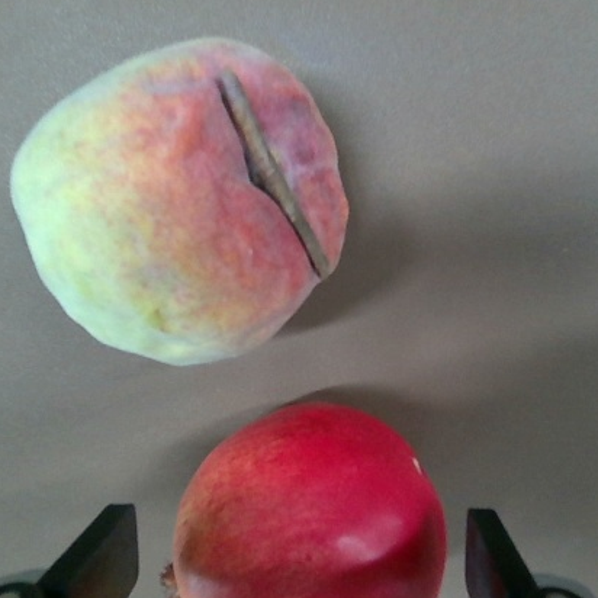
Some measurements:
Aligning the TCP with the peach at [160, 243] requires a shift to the left.
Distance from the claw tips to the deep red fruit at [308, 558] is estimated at 0.03 meters.
